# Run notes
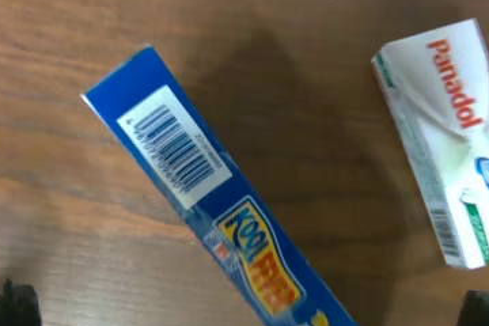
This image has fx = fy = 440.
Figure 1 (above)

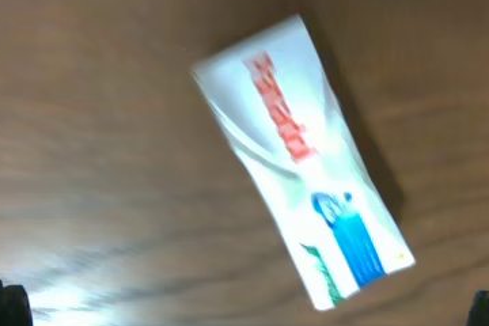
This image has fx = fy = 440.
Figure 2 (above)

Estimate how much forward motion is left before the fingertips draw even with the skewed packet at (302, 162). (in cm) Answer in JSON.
{"estimate_cm": 9.9}
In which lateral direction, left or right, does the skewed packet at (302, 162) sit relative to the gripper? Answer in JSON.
{"estimate": "right"}
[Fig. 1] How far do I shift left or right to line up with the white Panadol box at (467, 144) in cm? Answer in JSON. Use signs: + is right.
{"right_cm": 10.8}
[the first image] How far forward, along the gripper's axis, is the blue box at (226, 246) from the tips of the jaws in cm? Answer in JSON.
{"estimate_cm": 3.6}
